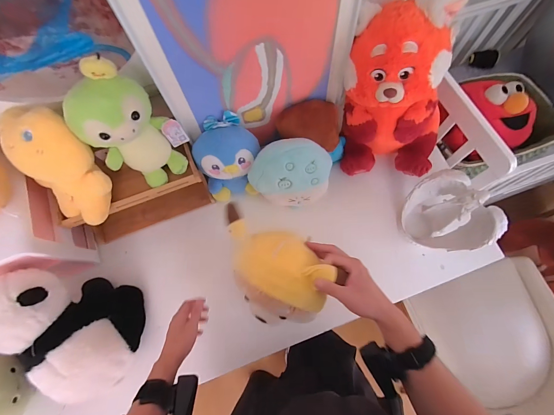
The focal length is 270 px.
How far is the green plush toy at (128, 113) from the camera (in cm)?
52.2
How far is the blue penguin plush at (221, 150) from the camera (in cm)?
67.3
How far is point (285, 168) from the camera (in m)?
0.603
